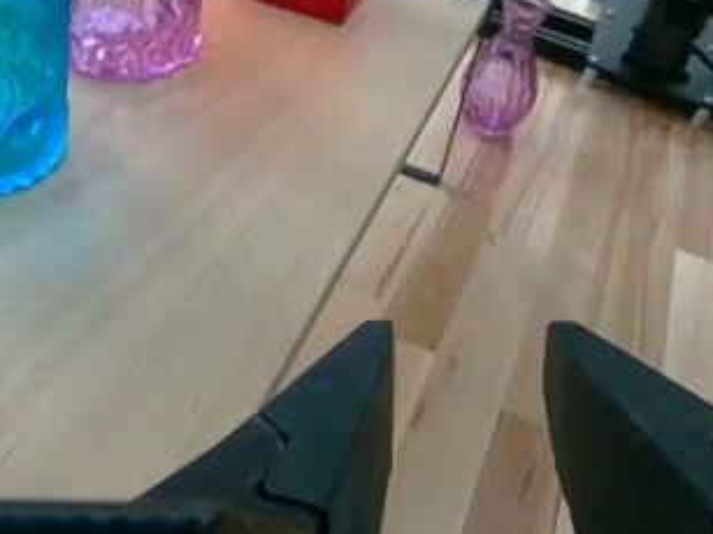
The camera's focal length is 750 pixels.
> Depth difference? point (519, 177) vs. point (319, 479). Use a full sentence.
With point (319, 479) set to zero depth, point (519, 177) sits at 20 in.
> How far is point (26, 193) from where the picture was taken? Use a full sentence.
Looking through the camera, point (26, 193) is about 11 in away.
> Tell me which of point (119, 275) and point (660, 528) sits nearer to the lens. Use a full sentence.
Of the two, point (119, 275) and point (660, 528), the one nearest the camera is point (660, 528).
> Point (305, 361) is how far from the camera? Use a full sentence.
Point (305, 361) has a depth from the camera of 17 in.
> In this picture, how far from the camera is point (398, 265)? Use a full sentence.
The range from the camera to point (398, 265) is 19 in.
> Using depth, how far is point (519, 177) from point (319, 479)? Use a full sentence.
The 3D distance between point (519, 177) and point (319, 479) comes to 21 in.
